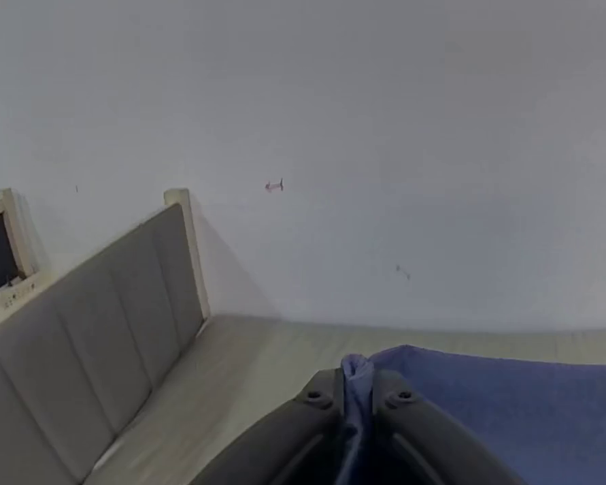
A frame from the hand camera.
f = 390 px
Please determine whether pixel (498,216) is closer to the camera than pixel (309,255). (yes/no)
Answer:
Yes
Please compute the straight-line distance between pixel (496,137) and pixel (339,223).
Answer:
Best guess: 0.436m.
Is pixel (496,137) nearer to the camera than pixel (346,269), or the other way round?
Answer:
It's pixel (496,137).
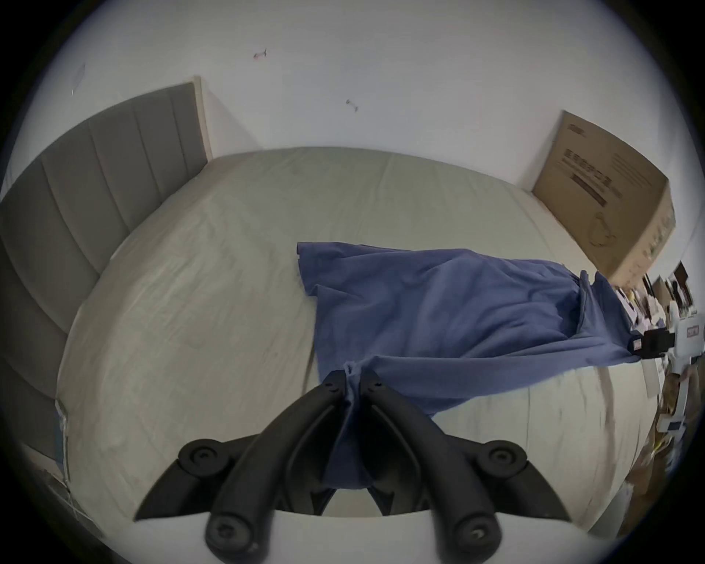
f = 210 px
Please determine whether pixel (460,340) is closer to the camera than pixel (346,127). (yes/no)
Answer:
Yes
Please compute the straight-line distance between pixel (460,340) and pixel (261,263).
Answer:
Best guess: 0.262m.
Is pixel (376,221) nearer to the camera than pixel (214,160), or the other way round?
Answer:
It's pixel (376,221).
